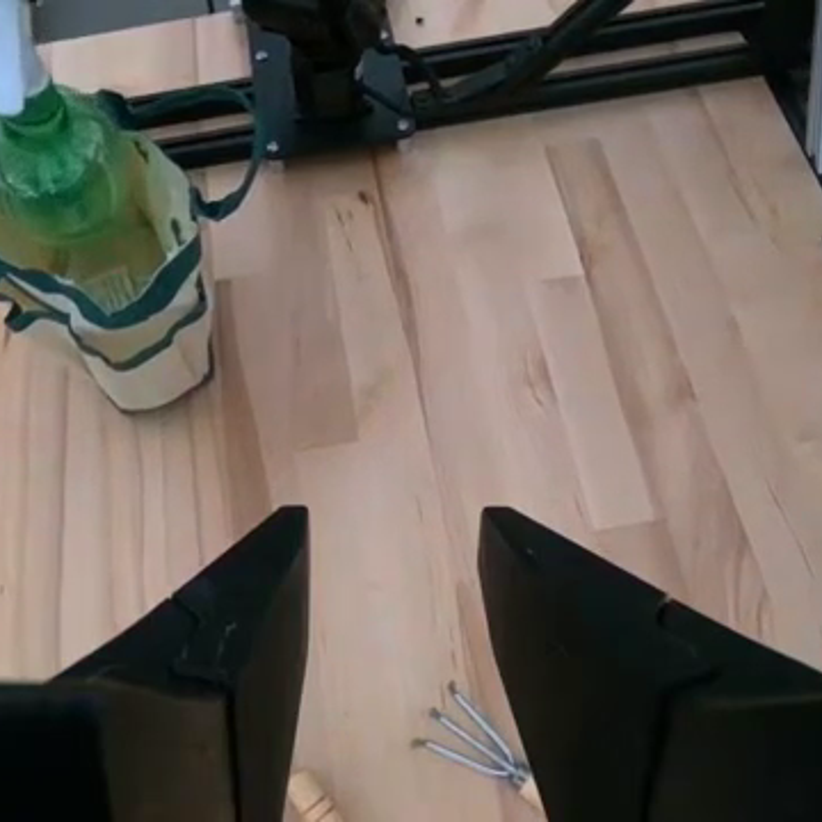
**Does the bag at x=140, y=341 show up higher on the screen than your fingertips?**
Yes

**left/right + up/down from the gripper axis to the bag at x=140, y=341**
5.0 inches left and 2.1 inches down

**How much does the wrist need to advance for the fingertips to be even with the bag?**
Roughly 13.3 inches

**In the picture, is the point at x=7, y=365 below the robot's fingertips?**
No

